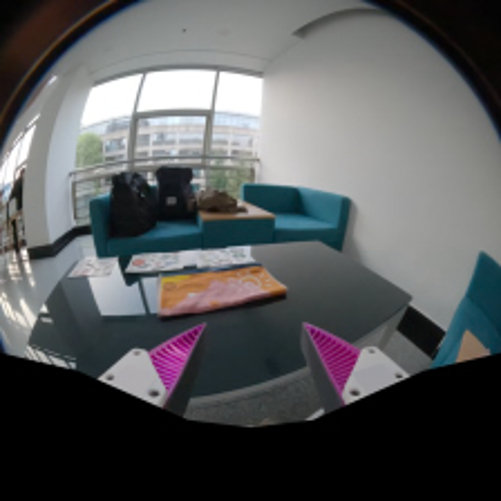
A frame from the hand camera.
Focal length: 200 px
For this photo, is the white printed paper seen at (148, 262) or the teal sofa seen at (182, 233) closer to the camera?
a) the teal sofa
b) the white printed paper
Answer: b
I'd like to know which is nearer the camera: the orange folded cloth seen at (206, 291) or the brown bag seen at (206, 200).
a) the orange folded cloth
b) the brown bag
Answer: a
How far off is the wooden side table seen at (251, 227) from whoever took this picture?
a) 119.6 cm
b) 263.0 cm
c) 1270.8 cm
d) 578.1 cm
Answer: a
